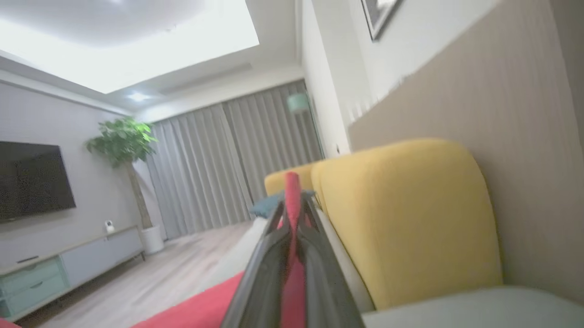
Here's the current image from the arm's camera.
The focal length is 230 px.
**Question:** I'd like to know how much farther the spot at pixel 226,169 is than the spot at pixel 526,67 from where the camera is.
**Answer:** The spot at pixel 226,169 sits 3.51 m further back.

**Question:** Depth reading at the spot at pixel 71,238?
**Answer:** Around 2.37 m.

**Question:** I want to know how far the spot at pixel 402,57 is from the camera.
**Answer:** 1.22 m, roughly.

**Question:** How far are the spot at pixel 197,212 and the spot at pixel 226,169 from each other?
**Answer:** About 0.93 m, straight-line.

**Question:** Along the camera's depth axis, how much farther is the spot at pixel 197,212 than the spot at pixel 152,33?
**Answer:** 1.46 m, approximately.

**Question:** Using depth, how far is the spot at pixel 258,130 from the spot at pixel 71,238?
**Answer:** I get 2.80 m.

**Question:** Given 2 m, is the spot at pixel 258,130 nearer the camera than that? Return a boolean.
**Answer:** false

